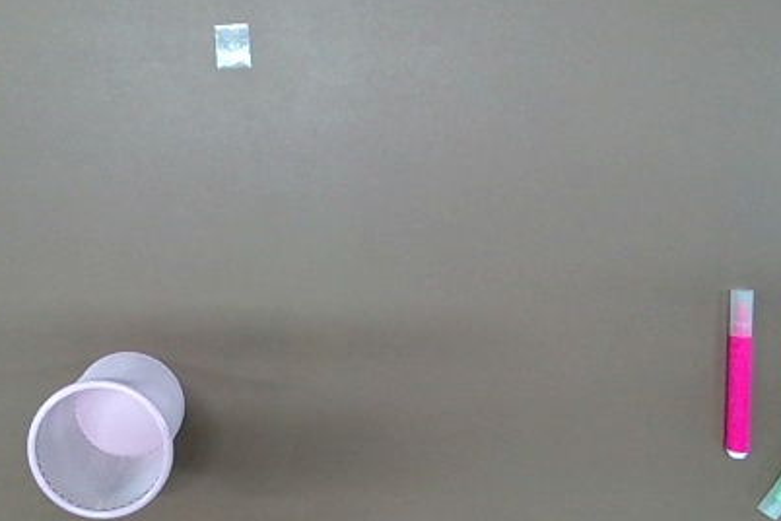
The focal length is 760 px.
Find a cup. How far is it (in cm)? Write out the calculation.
Pixel: (101, 434)
Edge pixels: (84, 516), (123, 352)
Span in pixels = √((123 - 84)² + (516 - 352)²) = 169 px
True span ≈ 11.9 cm
Depth = focal length · true span / span in pixels = 760 · 11.9 / 169 = 53.5 cm
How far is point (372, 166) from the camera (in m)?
0.547
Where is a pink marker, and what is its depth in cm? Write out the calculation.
Pixel: (741, 347)
Edge pixels: (737, 457), (742, 290)
Span in pixels = √((742 - 737)² + (457 - 290)²) = 167 px
True span ≈ 12.9 cm
Depth = focal length · true span / span in pixels = 760 · 12.9 / 167 = 58.7 cm
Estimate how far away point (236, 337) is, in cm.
56.4
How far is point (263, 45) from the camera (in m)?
0.533
